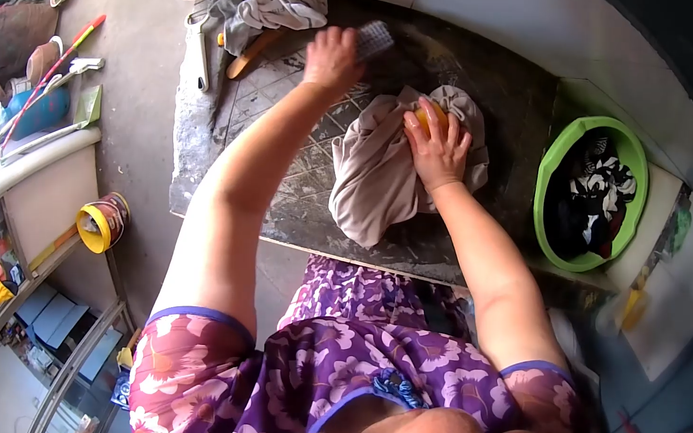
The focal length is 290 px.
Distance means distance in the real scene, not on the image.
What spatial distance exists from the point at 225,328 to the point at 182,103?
0.485m

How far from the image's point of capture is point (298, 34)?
45.0 centimetres

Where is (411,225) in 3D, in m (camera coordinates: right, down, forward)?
(0.122, 0.016, 0.544)

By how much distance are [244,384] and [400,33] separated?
1.807 ft

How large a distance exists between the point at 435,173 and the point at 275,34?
383mm

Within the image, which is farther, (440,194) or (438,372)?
(440,194)

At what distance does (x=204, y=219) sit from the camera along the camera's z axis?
0.855ft

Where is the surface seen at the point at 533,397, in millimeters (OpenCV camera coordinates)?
(149, 142, 164)

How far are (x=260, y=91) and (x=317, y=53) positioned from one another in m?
0.146

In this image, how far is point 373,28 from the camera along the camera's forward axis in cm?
40.6

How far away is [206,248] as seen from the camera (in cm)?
23.7

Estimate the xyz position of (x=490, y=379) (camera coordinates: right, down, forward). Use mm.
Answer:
(123, 137, 199)

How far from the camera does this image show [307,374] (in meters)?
0.214

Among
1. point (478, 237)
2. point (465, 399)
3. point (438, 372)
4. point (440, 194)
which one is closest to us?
point (465, 399)

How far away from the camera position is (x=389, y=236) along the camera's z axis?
55.8 cm

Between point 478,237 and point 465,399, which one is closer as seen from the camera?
point 465,399

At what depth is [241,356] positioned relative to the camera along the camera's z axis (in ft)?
0.635

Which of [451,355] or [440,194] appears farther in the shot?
[440,194]

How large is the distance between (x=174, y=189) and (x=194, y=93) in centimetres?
20.9

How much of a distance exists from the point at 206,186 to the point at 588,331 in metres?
1.054

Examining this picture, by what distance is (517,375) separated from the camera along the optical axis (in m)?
0.191

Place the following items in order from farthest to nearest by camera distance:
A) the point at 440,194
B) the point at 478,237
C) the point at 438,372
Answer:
the point at 440,194 > the point at 478,237 > the point at 438,372

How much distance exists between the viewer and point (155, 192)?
5.098 ft
